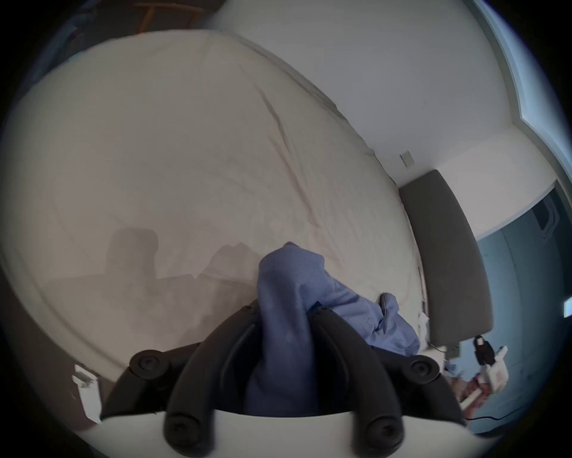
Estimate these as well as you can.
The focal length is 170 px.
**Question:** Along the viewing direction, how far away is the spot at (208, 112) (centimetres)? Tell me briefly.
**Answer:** 22.4 cm, roughly.

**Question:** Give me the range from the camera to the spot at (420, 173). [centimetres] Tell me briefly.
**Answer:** It's about 129.2 cm away.

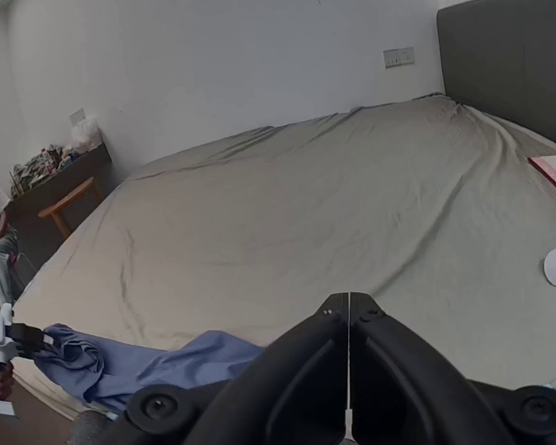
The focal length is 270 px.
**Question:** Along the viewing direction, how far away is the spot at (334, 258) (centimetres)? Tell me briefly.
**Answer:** 51.4 cm, roughly.

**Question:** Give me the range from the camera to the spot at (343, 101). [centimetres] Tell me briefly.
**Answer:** It's about 135.8 cm away.

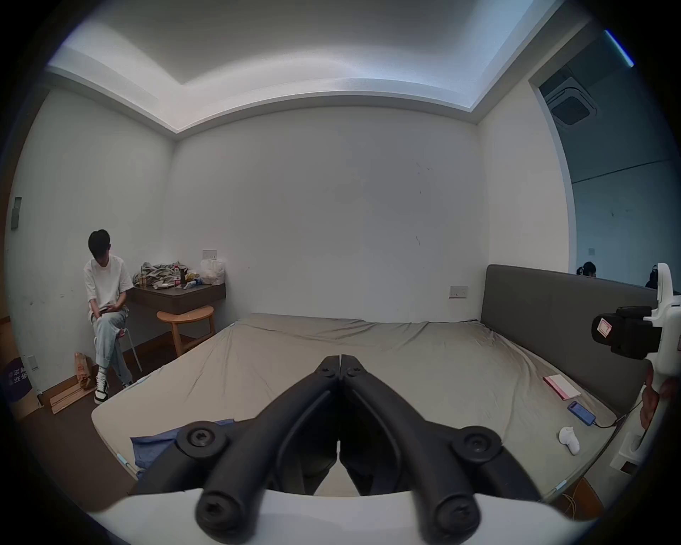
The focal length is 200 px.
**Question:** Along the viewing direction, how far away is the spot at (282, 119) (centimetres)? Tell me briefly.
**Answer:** 143.7 cm, roughly.

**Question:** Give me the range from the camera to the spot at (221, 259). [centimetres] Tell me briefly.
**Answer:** It's about 159.1 cm away.

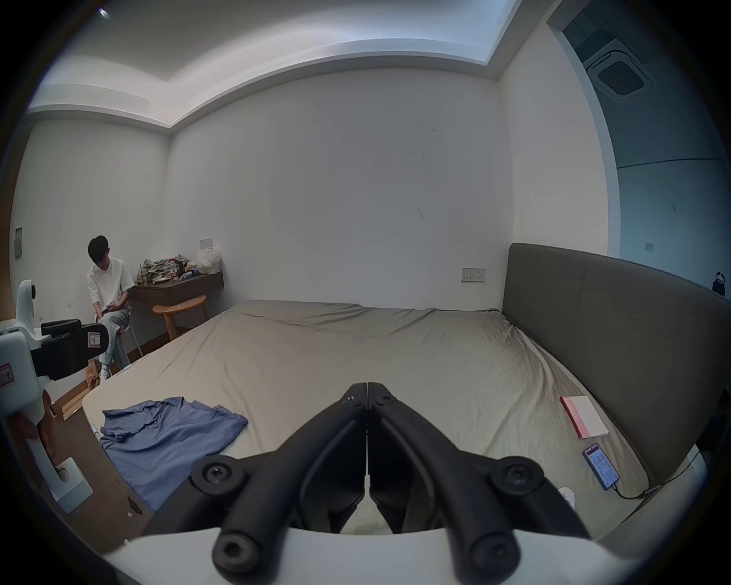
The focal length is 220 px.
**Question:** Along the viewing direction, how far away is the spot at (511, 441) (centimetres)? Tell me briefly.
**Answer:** 40.3 cm, roughly.

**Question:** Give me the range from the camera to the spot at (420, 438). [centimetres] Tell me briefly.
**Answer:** It's about 6.3 cm away.

